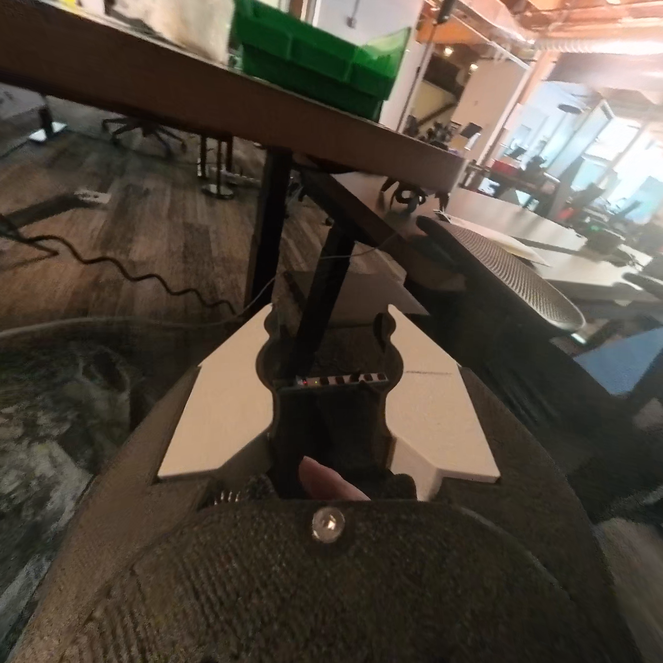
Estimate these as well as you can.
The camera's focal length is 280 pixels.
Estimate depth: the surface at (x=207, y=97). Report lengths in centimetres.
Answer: 17.1 centimetres
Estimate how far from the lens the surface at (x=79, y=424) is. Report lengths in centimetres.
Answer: 49.4 centimetres
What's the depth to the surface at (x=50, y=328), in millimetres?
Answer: 902 millimetres
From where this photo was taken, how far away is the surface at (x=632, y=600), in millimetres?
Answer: 803 millimetres
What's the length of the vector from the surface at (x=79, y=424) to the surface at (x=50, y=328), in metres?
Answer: 0.641 metres
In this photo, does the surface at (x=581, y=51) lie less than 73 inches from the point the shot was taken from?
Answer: no
